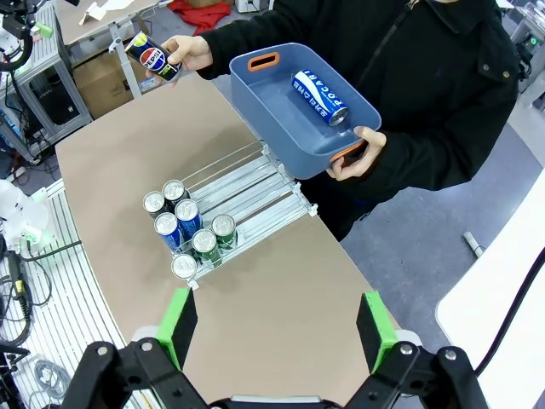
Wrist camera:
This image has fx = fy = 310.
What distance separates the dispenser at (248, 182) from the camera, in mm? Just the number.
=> 836
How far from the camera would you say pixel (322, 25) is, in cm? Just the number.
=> 62
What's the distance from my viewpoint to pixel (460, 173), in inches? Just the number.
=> 24
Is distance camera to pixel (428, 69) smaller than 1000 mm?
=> yes
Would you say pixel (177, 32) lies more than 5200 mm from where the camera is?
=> no
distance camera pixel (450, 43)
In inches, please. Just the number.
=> 18
